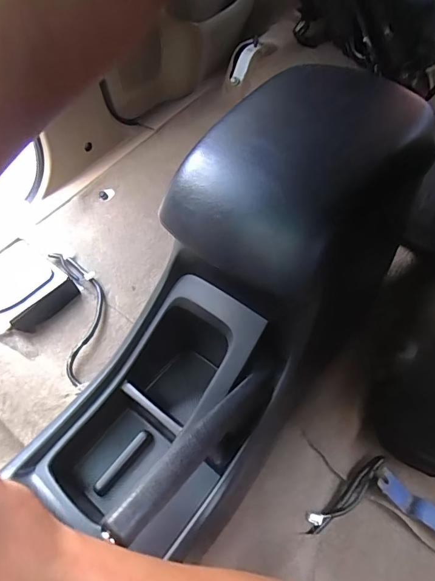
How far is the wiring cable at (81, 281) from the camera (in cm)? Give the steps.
Opposite edges: (58, 253), (79, 387)
True size: about 26.7 cm
Apparent size = sqrt((79 - 58)^2 + (387 - 253)^2) = 136 px
Focal length: about 410 px
Distance = focal length * true size / apparent size = 410 * 26.7 / 136 = 80.5 cm
